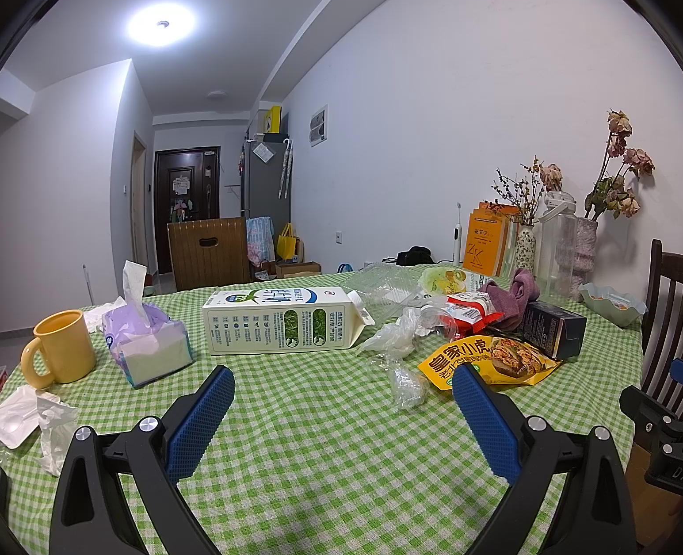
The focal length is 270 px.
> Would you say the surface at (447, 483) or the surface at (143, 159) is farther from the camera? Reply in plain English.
In this photo, of the surface at (447, 483) and the surface at (143, 159), the more distant one is the surface at (143, 159).
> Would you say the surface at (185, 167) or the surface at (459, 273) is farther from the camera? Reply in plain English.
In this photo, of the surface at (185, 167) and the surface at (459, 273), the more distant one is the surface at (185, 167).
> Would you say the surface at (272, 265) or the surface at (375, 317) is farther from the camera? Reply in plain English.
In this photo, of the surface at (272, 265) and the surface at (375, 317), the more distant one is the surface at (272, 265).
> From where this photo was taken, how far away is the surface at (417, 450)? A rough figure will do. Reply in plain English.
The scene depth at the surface at (417, 450) is 19cm.
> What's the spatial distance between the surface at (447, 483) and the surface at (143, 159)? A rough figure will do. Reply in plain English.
Measured point to point, the surface at (447, 483) and the surface at (143, 159) are 444cm apart.
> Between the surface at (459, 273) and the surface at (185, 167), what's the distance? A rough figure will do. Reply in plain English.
A straight line from the surface at (459, 273) to the surface at (185, 167) would be 469cm long.
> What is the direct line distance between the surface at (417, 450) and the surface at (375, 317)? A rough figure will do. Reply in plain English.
The distance of the surface at (417, 450) from the surface at (375, 317) is about 29cm.
